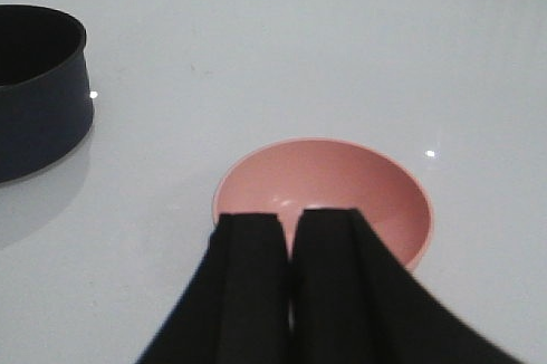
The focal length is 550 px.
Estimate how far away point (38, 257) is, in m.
0.37
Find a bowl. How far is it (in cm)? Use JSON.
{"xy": [288, 176], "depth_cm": 39.2}
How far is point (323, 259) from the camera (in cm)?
9.1
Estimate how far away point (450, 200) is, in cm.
42.8
